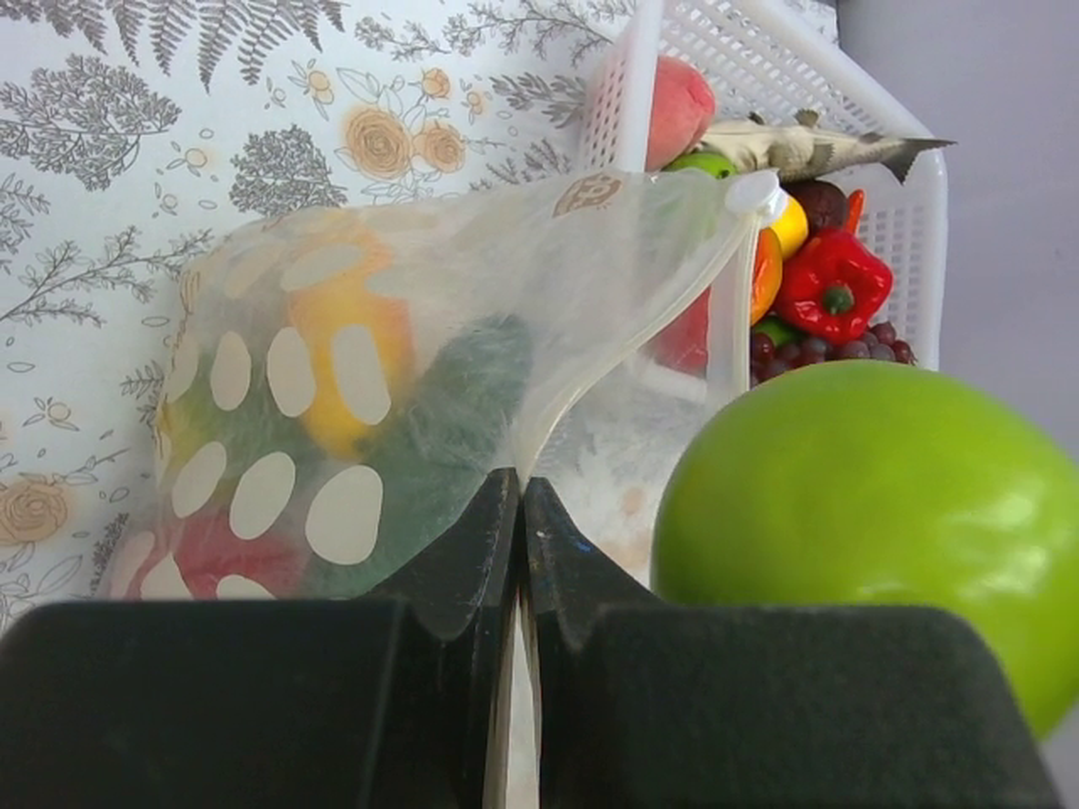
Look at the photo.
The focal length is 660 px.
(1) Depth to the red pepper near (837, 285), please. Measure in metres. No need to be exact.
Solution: 0.46 metres
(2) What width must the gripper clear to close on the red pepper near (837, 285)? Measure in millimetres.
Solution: 68 millimetres
